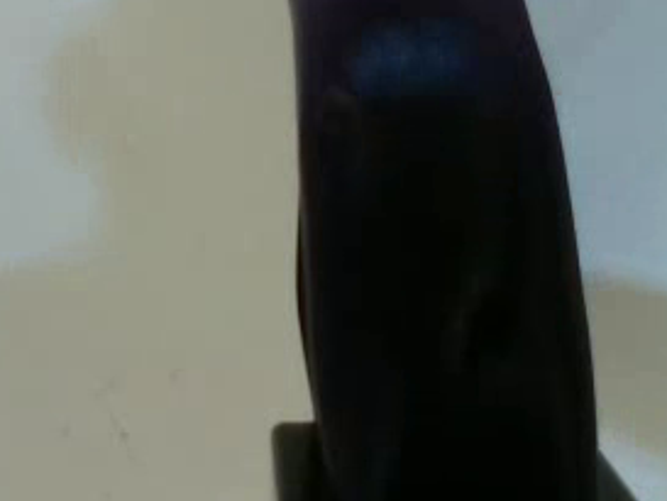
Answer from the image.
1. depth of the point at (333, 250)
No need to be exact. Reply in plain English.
In camera coordinates, the point at (333, 250) has a depth of 157 mm.
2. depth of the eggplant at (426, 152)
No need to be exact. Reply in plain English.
In camera coordinates, the eggplant at (426, 152) has a depth of 154 mm.
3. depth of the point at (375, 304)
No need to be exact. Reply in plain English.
In camera coordinates, the point at (375, 304) has a depth of 154 mm.
